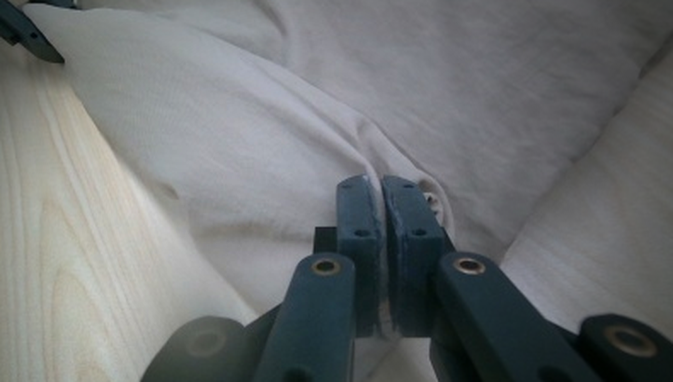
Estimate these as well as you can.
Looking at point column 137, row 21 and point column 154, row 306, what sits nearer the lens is point column 154, row 306.
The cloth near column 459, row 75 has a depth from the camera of 6.1 in.
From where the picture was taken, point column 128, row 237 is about 6.0 in away.
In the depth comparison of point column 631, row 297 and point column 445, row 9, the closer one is point column 631, row 297.
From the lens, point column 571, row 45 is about 5.8 in away.
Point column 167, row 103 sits 6.5 in from the camera.
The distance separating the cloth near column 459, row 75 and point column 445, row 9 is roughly 1.5 in.
